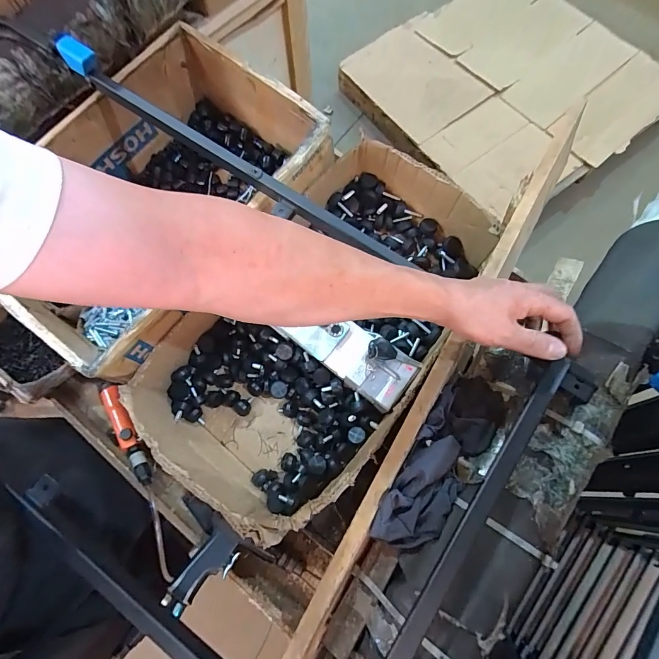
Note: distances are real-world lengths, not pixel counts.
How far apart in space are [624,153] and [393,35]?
965mm

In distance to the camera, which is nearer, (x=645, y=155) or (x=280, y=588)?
(x=280, y=588)

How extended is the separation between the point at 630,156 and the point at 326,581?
1732 millimetres

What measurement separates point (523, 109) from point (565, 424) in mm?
1403

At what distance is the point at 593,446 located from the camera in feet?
1.420

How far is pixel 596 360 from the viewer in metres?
0.460

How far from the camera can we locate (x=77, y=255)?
22.2 centimetres

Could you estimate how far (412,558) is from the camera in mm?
432

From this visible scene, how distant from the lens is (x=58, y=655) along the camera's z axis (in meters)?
0.446

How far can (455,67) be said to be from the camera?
56.77 inches

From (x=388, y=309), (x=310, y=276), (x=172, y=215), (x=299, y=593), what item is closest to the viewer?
(x=172, y=215)

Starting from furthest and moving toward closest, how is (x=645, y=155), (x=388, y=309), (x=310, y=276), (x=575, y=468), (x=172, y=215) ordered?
(x=645, y=155) → (x=575, y=468) → (x=388, y=309) → (x=310, y=276) → (x=172, y=215)

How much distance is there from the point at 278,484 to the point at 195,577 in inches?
6.97

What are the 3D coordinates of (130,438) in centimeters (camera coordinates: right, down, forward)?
(-33.9, 18.6, 62.9)

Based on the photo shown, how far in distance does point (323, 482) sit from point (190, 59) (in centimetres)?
78.3

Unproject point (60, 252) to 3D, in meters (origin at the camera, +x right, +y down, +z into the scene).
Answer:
(-0.158, -0.045, 0.218)

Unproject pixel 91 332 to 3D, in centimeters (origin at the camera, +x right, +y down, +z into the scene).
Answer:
(-38.0, 0.5, 59.1)

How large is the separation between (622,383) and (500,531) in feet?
0.751

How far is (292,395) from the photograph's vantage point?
617 mm

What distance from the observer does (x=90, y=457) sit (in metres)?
0.606

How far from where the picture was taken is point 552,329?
0.404 m

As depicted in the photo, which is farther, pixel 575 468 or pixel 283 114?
pixel 283 114

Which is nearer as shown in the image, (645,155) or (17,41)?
(17,41)
